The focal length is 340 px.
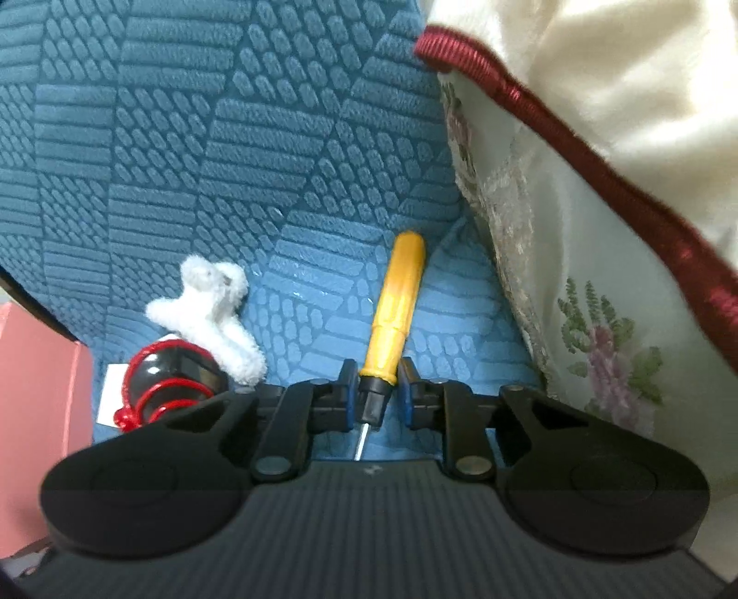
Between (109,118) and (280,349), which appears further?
(280,349)

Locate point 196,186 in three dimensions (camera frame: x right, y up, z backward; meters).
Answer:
(-0.103, 0.058, -0.175)

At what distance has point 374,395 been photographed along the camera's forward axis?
13.7 centimetres

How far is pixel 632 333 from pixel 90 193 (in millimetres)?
276

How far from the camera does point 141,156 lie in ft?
0.490

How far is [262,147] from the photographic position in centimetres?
16.5

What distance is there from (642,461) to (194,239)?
244mm

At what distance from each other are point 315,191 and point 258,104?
63 mm

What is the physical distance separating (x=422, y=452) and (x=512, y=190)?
0.432 feet

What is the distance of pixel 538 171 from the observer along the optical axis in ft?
0.376

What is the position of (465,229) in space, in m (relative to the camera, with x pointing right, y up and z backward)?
(0.058, 0.037, -0.213)

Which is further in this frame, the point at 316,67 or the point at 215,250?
the point at 215,250

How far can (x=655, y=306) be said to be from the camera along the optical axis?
0.228 ft

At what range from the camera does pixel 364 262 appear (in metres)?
0.224

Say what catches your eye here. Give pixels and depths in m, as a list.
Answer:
- figurine [206, 311]: 0.198 m
- yellow-handled screwdriver [399, 300]: 0.172 m

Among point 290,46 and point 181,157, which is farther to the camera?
point 181,157

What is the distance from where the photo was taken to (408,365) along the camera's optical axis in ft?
0.420

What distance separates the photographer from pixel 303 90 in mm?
143
